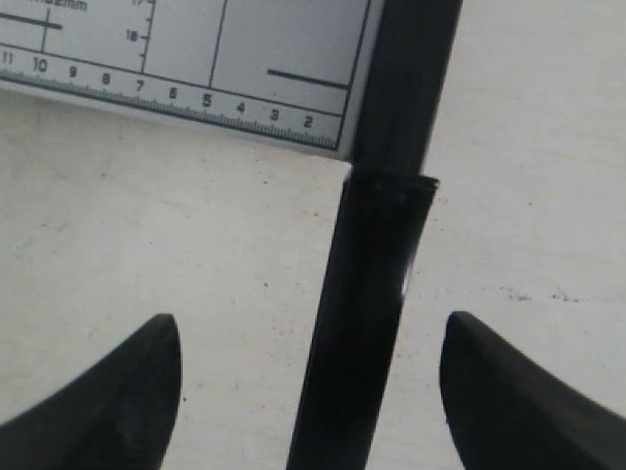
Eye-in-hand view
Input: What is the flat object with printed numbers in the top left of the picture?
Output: It looks like part of a measuring board or ruler with a printed scale along its edge.
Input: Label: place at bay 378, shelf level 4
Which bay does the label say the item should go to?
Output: The label says it should go to bay 378.
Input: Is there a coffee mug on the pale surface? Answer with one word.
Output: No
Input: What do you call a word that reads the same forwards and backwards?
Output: A word that reads the same both ways is called a palindrome.
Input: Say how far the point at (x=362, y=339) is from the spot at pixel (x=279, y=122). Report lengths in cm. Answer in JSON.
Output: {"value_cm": 7.0}
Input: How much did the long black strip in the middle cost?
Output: I can't tell what it cost from the photo.
